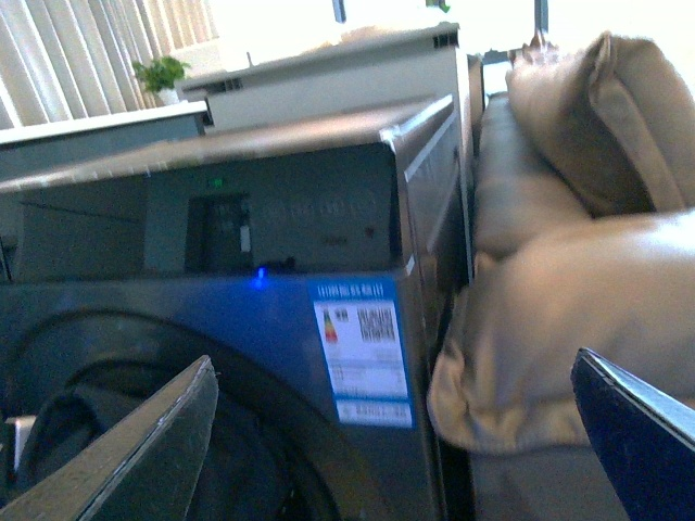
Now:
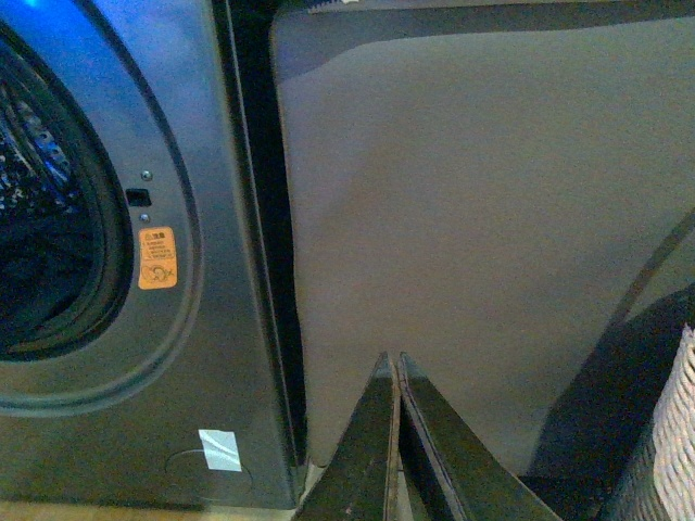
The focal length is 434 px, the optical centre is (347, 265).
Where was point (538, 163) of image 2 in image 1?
out of view
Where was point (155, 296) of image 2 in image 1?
out of view
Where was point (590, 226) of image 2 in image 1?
out of view
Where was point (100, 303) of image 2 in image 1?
out of view
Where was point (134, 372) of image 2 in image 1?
out of view
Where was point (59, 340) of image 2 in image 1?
out of view
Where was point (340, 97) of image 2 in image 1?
[531, 483]
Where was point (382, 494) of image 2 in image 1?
on the gripper
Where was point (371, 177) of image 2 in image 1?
out of view
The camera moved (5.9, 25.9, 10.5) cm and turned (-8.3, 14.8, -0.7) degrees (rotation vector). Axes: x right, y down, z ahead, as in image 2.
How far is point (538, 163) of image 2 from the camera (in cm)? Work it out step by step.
Same point in image 1: out of view, so can't triangulate
Depth ≈ 33.4 cm
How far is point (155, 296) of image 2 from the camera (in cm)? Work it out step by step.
Same point in image 1: out of view, so can't triangulate
Depth ≈ 40.9 cm
